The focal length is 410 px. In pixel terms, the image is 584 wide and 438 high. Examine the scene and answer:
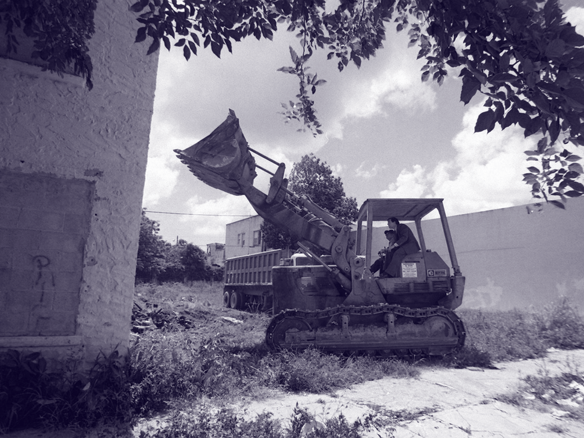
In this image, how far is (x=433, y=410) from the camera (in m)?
4.06

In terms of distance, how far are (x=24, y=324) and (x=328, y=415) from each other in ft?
9.85

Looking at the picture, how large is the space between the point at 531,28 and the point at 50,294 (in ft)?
14.8

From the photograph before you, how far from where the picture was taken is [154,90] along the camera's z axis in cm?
486

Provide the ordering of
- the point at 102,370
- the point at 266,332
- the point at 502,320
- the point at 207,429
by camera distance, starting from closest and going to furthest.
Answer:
the point at 207,429 → the point at 102,370 → the point at 266,332 → the point at 502,320

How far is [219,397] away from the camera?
420 cm

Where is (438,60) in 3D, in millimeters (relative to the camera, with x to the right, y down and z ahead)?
(1343, -1456, 3764)

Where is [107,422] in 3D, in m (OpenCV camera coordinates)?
(-1.56, 1.73, 3.50)

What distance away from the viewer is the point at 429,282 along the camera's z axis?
7.18 m

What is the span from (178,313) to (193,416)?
24.6 feet

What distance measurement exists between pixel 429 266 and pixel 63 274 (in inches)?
221

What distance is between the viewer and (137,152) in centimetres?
465

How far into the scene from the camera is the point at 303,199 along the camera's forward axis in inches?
309

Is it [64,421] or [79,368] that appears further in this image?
[79,368]

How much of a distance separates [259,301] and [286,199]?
24.9 ft

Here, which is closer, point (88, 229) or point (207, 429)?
point (207, 429)

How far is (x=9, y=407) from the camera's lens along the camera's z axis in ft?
11.2

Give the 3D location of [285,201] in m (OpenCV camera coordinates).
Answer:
(-0.12, -0.32, 7.54)

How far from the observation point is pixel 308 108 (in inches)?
208

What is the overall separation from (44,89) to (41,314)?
7.45ft

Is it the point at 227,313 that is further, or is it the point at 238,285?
the point at 238,285

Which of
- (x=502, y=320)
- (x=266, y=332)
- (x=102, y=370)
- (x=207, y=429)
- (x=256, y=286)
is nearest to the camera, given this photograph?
(x=207, y=429)

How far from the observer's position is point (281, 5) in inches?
132
